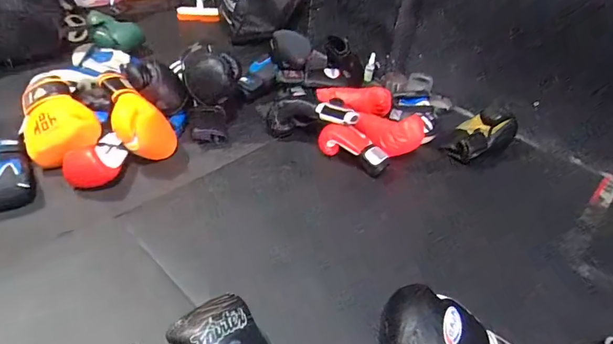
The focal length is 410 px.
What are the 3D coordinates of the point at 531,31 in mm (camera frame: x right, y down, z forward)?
(645, -401, 1182)

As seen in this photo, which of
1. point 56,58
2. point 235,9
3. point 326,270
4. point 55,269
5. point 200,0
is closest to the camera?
point 55,269

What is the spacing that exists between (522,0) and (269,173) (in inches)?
35.03

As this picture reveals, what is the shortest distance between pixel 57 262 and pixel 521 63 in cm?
139.2

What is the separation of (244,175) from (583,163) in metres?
1.06

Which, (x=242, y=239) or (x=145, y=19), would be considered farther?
(x=145, y=19)

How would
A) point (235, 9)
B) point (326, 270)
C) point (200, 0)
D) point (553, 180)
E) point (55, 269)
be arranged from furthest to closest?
1. point (200, 0)
2. point (235, 9)
3. point (553, 180)
4. point (326, 270)
5. point (55, 269)

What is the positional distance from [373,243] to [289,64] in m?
0.71

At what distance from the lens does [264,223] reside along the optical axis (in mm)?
1201

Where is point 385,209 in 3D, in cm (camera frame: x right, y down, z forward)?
(22.2, 10.5, 116.1)

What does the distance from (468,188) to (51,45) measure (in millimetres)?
1598

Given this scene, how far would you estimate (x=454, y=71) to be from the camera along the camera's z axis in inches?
58.34

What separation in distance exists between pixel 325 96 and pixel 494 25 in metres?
0.57

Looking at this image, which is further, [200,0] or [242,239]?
[200,0]

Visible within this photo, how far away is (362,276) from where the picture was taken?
113.3cm

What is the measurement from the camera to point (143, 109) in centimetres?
111.2

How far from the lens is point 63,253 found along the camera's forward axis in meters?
1.01

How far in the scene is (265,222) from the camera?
120.1 cm

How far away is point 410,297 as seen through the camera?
78.5 cm

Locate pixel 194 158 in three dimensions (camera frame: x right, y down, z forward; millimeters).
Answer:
(-342, -42, 1263)

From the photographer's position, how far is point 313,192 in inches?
47.55

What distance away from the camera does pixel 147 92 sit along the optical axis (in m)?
1.21

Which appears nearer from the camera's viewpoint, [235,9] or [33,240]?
[33,240]
